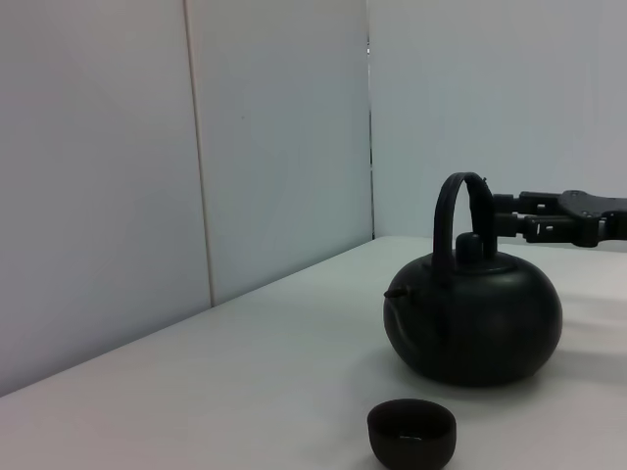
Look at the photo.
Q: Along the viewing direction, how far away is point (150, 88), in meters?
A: Maybe 0.582 m.
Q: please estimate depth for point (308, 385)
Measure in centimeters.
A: 47.0 cm from the camera.
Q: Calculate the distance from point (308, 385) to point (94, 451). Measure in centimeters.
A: It comes to 16.1 cm.
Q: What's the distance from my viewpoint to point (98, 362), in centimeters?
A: It's roughly 54.4 cm from the lens.
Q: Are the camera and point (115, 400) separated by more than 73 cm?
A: no
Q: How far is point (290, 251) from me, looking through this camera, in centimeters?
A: I'd say 81.3 cm.
